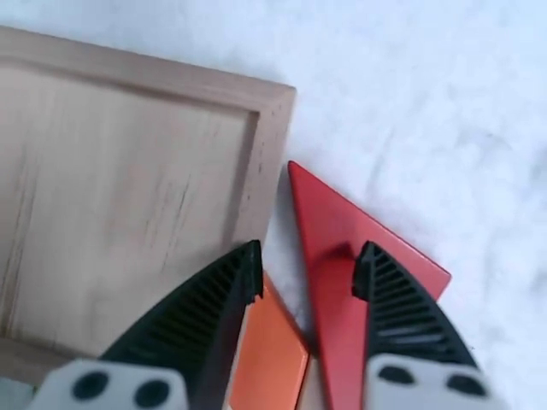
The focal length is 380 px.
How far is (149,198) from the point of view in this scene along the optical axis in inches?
5.50

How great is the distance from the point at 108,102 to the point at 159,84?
2.0 cm

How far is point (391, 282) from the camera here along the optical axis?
0.105 m

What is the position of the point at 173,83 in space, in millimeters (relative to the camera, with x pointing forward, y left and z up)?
(133, 37, 42)

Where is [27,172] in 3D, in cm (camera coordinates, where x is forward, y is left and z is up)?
(14.0, 9.2, 1.2)

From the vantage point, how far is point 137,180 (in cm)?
13.9

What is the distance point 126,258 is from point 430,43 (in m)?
0.134

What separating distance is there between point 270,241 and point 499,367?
0.325 ft

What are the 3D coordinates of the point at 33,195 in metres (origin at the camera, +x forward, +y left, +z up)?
(0.140, 0.090, 0.004)

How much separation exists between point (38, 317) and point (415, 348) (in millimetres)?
135

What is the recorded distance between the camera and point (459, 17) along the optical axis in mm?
137

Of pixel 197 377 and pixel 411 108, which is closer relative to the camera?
pixel 197 377

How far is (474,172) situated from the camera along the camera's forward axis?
0.141 m

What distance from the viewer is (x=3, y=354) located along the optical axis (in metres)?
0.141

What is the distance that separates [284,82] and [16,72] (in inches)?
3.72

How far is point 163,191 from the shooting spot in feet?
0.457

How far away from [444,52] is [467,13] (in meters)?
0.016

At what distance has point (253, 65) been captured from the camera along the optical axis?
0.137 m

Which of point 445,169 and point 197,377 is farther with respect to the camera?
point 445,169

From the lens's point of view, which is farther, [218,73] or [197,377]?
[218,73]

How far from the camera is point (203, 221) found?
14.0cm
